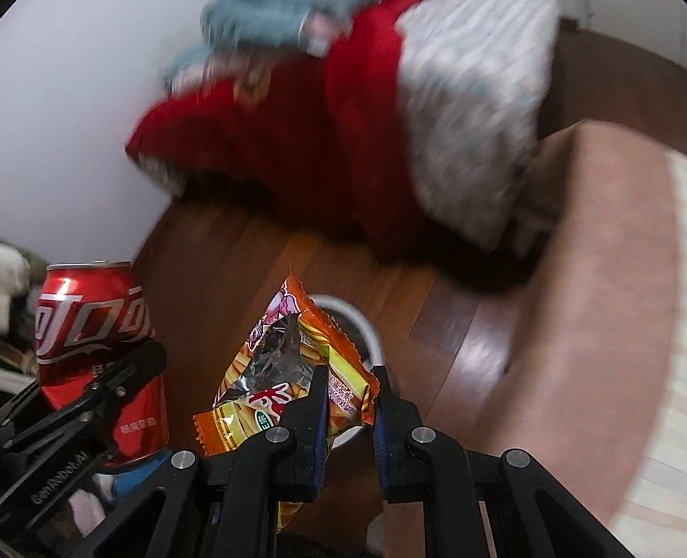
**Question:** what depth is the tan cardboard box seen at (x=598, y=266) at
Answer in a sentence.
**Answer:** The depth of the tan cardboard box seen at (x=598, y=266) is 0.208 meters.

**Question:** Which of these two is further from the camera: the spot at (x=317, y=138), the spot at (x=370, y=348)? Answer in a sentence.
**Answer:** Ranking the spot at (x=317, y=138) and the spot at (x=370, y=348) by depth, the farther comes out as the spot at (x=317, y=138).

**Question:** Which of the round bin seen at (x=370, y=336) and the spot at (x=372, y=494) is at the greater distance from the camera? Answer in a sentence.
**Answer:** Between the spot at (x=372, y=494) and the round bin seen at (x=370, y=336), the one that lies farther from the camera is the spot at (x=372, y=494).

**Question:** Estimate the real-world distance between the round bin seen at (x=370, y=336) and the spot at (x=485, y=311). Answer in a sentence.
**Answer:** The distance from the round bin seen at (x=370, y=336) to the spot at (x=485, y=311) is 0.368 meters.

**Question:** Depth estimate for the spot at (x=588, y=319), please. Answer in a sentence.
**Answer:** Judging by eye, the spot at (x=588, y=319) is 0.196 meters from the camera.

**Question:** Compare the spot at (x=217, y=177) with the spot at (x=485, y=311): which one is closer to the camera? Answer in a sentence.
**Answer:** Comparing how far the spot at (x=217, y=177) and the spot at (x=485, y=311) are from the camera, the nearer is the spot at (x=485, y=311).

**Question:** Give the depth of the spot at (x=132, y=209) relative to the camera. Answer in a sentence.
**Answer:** Along the camera's viewing axis, the spot at (x=132, y=209) is 1.293 meters out.

